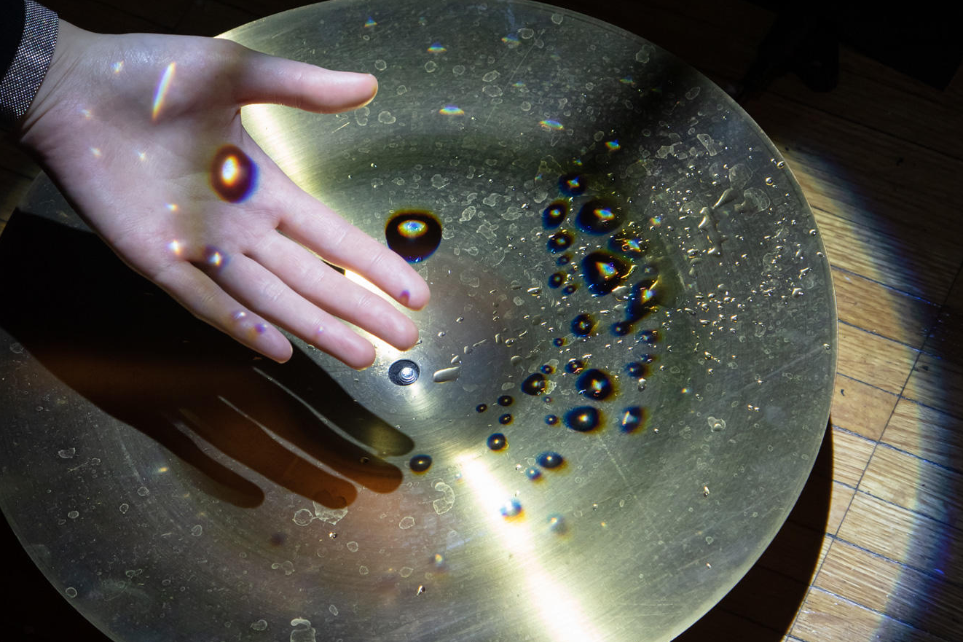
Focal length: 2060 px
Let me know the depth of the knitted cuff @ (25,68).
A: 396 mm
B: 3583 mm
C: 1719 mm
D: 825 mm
D
